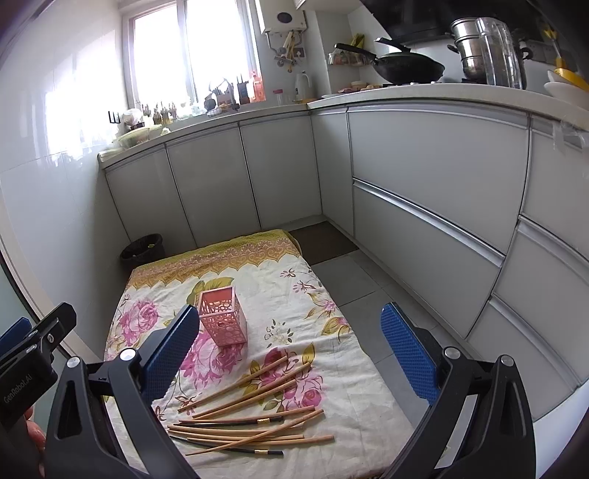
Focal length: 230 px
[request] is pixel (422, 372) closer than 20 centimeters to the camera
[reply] Yes
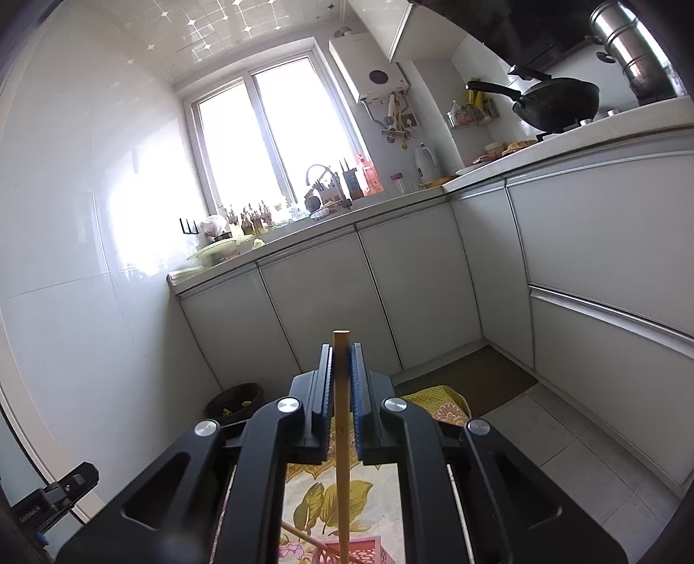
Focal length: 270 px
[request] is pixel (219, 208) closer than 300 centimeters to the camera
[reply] Yes
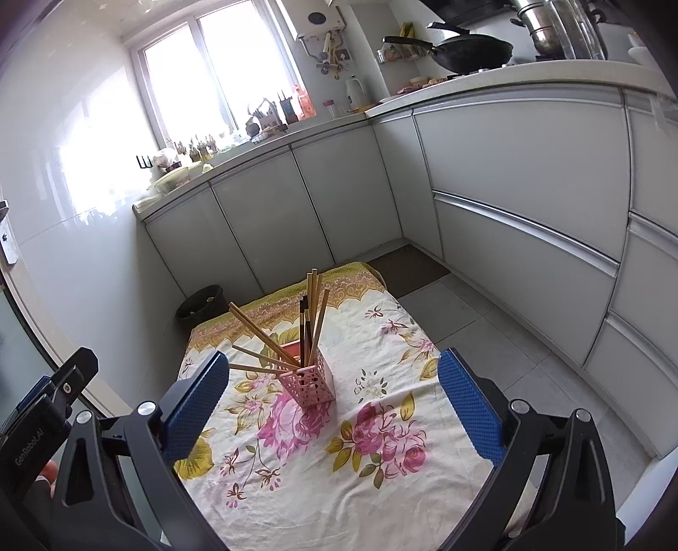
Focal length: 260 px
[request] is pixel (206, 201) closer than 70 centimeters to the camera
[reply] No
